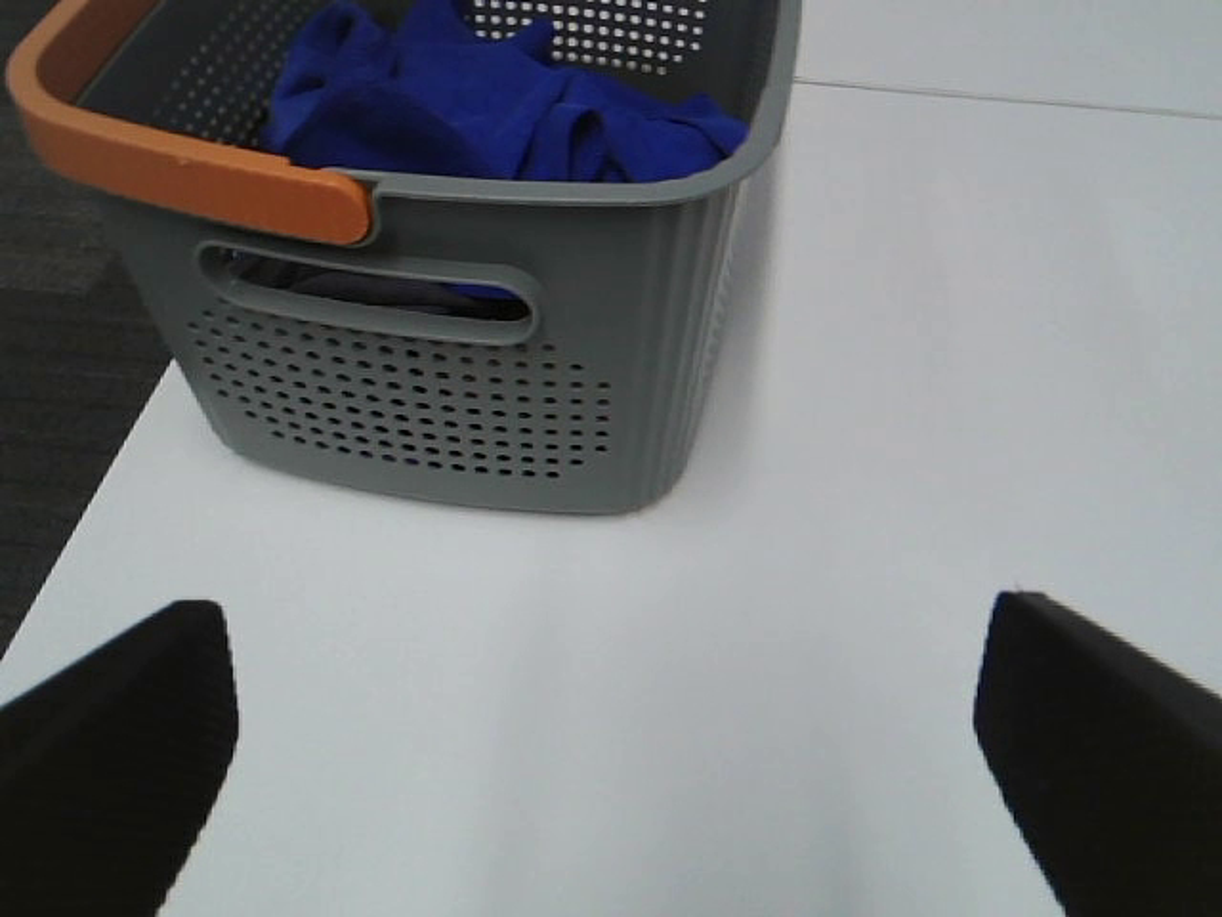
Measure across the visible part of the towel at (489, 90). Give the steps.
Real size ≈ 24.7 cm
Endpoints: (279, 76), (719, 106)
Apparent size = √((719 - 279)² + (106 - 76)²) = 441 px
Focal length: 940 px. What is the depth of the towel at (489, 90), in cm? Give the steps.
Distance from the camera = focal length × real size / apparent size = 940 × 24.7 / 441 = 52.6 cm
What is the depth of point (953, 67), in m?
0.705
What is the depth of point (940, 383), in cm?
49.5
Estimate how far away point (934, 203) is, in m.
0.596
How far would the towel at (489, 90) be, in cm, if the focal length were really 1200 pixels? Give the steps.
Distance from the camera = focal length × real size / apparent size = 1200 × 24.7 / 441 = 67.2 cm
